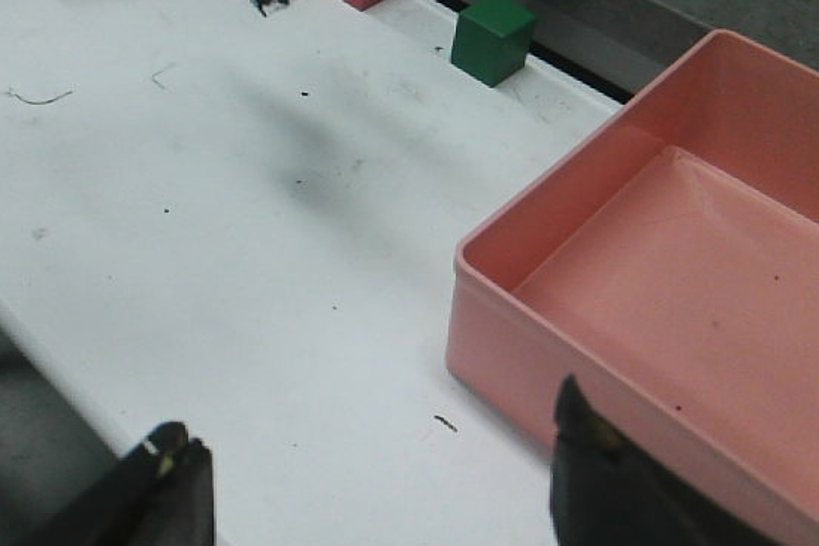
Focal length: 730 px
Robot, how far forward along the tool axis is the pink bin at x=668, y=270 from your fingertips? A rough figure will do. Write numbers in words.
Thirty-eight centimetres

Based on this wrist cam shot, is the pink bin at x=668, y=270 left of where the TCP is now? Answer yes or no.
No

